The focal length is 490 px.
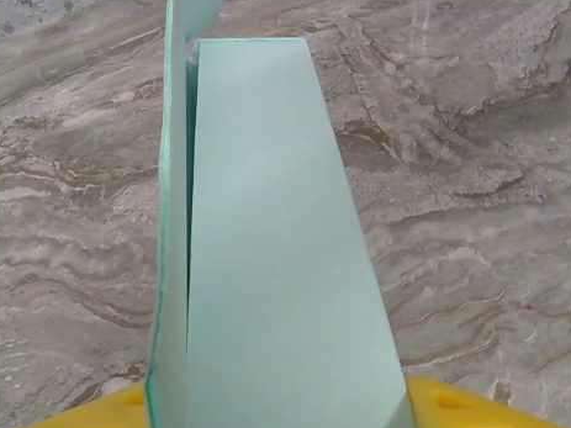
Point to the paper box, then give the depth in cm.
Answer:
[281, 299], 9.1 cm

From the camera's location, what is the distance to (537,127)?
28.3 cm

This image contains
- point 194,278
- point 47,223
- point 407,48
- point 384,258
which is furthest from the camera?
point 407,48

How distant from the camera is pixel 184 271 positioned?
0.092m

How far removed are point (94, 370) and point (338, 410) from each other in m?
0.165

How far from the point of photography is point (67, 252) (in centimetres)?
25.8

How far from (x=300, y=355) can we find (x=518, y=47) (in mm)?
340

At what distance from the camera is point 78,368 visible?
209 mm

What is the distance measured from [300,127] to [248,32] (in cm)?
30.5

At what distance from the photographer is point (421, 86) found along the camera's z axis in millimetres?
325

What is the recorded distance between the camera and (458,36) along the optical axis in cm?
36.5

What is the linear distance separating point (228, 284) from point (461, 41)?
333mm

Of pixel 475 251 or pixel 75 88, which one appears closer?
pixel 475 251

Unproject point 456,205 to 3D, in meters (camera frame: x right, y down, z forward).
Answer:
(0.088, -0.004, 0.249)

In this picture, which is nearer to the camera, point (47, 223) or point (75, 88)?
point (47, 223)

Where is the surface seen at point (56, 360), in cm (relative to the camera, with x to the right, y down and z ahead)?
(-10.2, 6.5, 21.3)

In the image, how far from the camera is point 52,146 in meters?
0.327

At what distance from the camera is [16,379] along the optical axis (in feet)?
0.685
